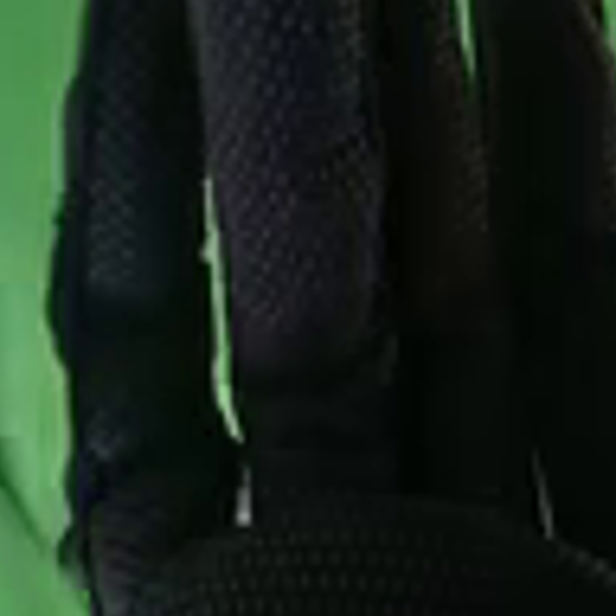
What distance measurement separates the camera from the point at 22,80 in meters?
1.232

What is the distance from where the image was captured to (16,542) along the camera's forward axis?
135.1 centimetres

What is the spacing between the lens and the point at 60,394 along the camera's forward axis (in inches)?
52.09

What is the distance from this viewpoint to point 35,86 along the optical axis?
4.049ft

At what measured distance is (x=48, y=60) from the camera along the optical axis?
1229 millimetres

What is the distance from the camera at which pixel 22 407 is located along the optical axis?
131.7 centimetres

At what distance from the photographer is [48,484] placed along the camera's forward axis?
1340 mm
